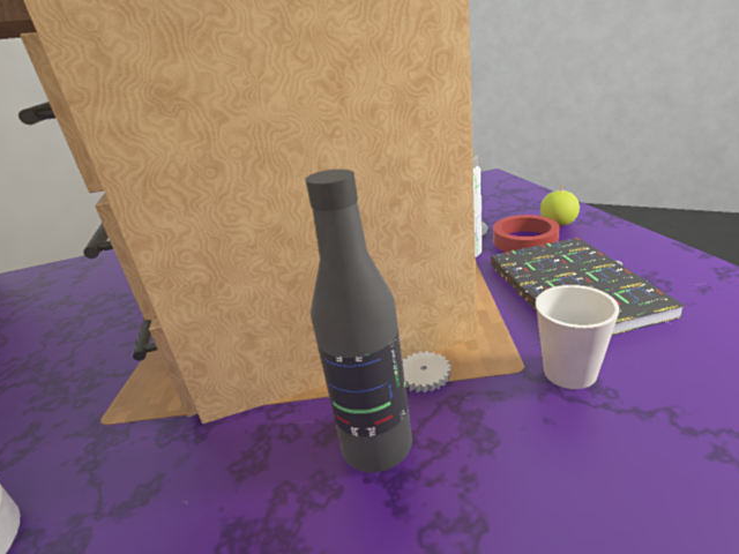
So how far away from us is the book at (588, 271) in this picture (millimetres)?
557 mm.
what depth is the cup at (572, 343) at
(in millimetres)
378 mm.
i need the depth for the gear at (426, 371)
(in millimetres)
448 mm.
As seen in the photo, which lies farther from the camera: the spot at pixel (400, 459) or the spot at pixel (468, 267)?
The spot at pixel (468, 267).
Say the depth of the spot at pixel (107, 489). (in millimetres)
393 mm.
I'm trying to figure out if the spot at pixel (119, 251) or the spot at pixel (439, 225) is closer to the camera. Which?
The spot at pixel (119, 251).
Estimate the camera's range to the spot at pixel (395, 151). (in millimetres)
382 mm.
